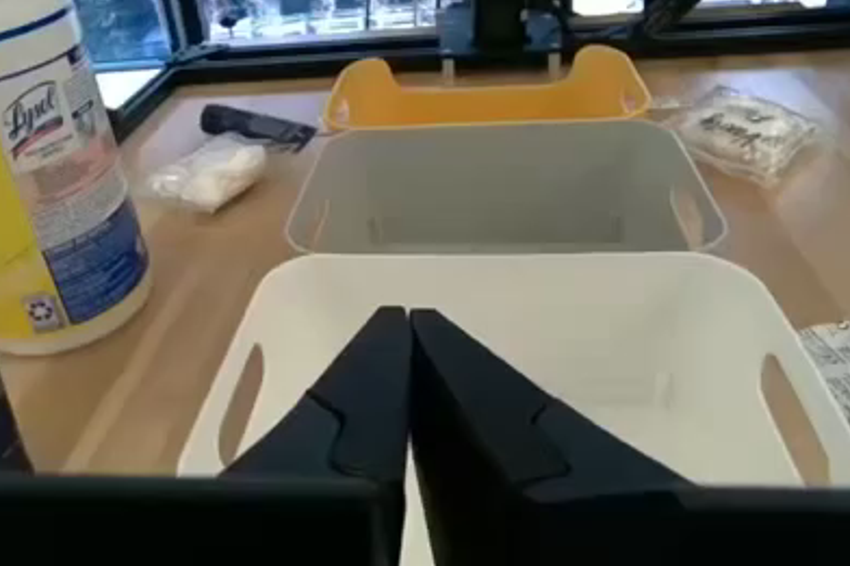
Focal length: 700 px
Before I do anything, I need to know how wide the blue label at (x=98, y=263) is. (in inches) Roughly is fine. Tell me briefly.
I'd say 2 inches.

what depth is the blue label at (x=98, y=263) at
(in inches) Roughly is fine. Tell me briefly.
Looks like 16 inches.

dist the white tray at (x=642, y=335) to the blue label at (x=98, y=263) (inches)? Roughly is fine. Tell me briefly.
Looks like 11 inches.

